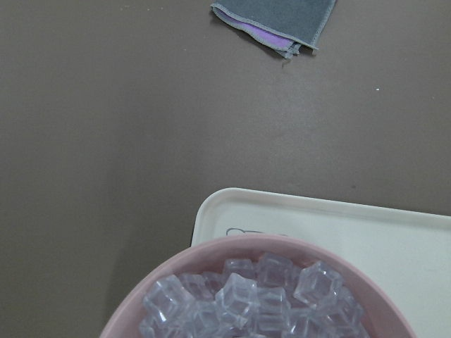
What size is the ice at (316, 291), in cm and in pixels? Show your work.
Real size ≈ 3.1 cm
Opposite edges: (311, 307), (326, 264)
Apparent size = sqrt((326 - 311)^2 + (307 - 264)^2) = 46 px
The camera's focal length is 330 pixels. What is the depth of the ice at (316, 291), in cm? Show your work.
Depth = focal length * real size / apparent size = 330 * 3.1 / 46 = 22.2 cm
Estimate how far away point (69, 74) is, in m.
0.372
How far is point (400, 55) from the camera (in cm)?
38.6
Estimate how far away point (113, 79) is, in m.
0.370
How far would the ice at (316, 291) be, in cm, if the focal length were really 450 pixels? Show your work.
Depth = focal length * real size / apparent size = 450 * 3.1 / 46 = 30.3 cm
